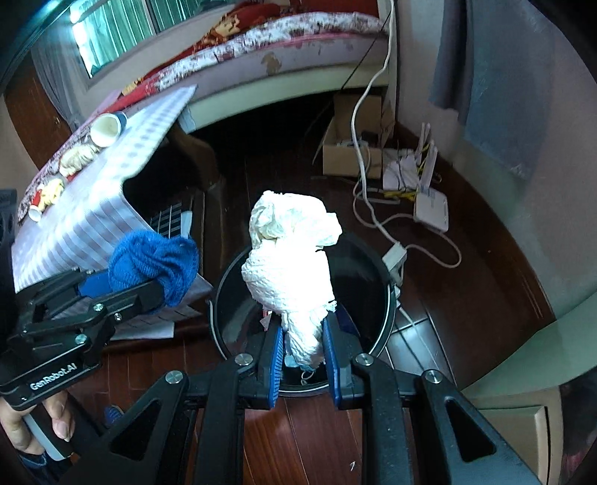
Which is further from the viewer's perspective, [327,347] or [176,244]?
[176,244]

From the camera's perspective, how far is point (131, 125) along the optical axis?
0.321 metres

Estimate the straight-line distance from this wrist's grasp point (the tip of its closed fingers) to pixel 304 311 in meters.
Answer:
0.033

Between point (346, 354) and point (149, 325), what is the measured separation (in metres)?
0.489

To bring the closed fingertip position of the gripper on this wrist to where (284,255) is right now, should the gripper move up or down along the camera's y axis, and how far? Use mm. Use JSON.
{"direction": "up", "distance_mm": 38}

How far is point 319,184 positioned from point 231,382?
0.739 meters

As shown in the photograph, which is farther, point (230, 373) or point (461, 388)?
point (461, 388)

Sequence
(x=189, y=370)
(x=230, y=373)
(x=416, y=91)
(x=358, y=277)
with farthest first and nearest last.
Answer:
1. (x=416, y=91)
2. (x=189, y=370)
3. (x=358, y=277)
4. (x=230, y=373)

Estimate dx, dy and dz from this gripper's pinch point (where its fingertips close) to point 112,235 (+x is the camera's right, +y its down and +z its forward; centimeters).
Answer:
(-20.3, -6.1, 5.5)

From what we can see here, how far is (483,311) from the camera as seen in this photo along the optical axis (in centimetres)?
42.6

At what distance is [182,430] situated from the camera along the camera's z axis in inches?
1.90

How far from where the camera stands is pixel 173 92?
1.401 ft

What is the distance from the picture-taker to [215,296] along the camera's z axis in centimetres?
29.7

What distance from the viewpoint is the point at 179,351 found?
0.507m

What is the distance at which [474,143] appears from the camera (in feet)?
0.988

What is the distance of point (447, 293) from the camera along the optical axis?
47.4cm

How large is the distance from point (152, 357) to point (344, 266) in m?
0.574

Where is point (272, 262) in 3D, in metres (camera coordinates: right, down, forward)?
(-0.012, 0.002, 0.098)

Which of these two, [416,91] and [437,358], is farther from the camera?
[416,91]

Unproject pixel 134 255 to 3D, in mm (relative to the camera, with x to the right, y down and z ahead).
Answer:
(-101, -1, 113)

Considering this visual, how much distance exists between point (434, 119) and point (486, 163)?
0.253 metres

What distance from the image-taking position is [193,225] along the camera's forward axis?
0.622m

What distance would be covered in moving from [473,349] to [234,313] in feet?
1.712

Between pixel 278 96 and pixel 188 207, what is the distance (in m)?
0.477

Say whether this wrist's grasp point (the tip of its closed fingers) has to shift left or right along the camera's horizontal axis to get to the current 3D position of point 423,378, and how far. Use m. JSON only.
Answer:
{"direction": "right", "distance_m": 0.041}

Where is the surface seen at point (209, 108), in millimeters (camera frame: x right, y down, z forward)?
(-297, -485, 586)

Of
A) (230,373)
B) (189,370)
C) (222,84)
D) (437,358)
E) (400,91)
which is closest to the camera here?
(230,373)
